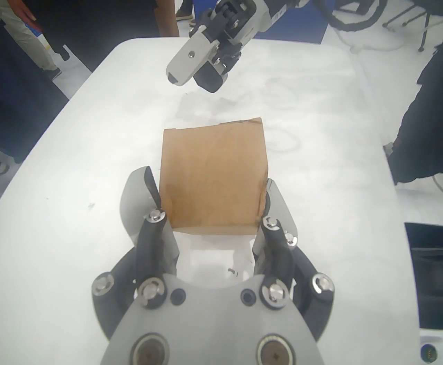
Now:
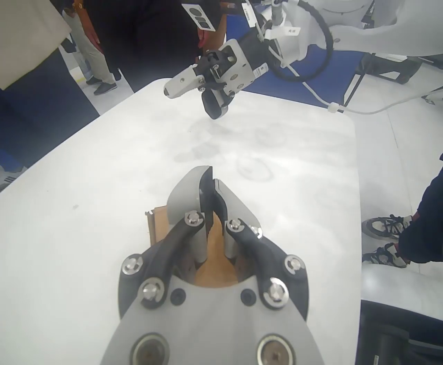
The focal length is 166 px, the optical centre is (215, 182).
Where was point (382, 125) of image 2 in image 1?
[351, 62]
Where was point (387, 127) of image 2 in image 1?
[355, 63]
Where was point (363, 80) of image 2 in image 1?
hidden
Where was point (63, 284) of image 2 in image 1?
hidden
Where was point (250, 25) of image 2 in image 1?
out of view
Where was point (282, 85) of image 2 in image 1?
hidden
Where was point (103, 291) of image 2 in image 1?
hidden
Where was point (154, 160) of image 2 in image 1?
[158, 136]
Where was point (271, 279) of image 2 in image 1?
on the gripper
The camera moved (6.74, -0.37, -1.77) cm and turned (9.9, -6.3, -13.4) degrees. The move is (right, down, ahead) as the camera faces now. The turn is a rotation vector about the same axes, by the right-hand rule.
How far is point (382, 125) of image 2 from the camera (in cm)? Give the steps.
Same point in image 1: (351, 62)
Lens distortion: too large to triangulate
Depth ≈ 143.1 cm
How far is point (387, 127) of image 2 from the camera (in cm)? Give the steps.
Same point in image 1: (355, 63)
Lens distortion: too large to triangulate
Depth ≈ 141.6 cm
